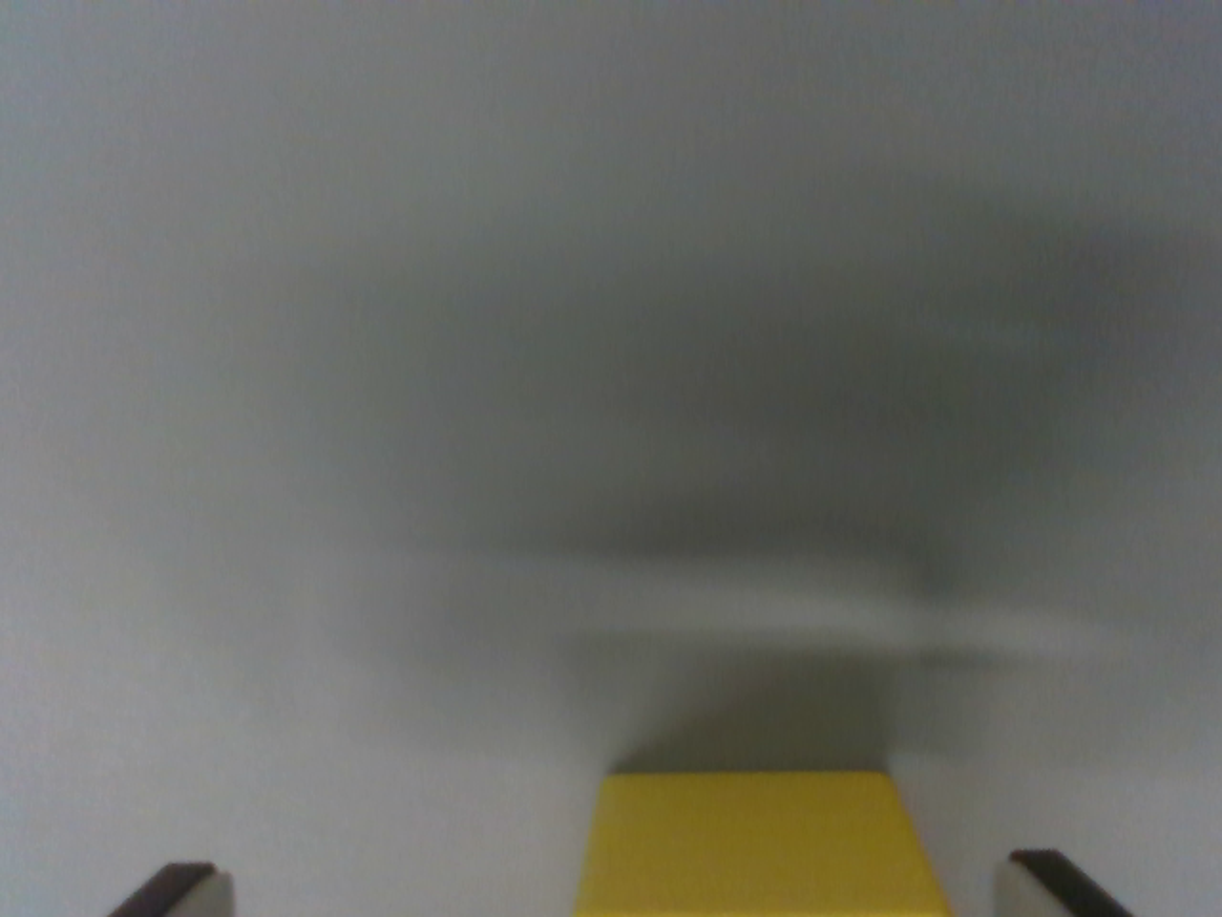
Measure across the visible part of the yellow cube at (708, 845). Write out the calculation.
True size: about 4.3 cm
Endpoints: (589, 845), (919, 845)
Size in the image = 919 - 589 = 330 px
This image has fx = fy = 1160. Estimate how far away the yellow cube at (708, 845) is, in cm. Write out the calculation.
Distance from the camera = focal length * true size / size in the image = 1160 * 4.3 / 330 = 15.1 cm
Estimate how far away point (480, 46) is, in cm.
16.4
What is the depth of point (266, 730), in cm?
18.0
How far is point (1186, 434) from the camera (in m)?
0.167
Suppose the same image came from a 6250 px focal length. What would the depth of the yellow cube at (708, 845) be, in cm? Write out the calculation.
Distance from the camera = focal length * true size / size in the image = 6250 * 4.3 / 330 = 81.4 cm
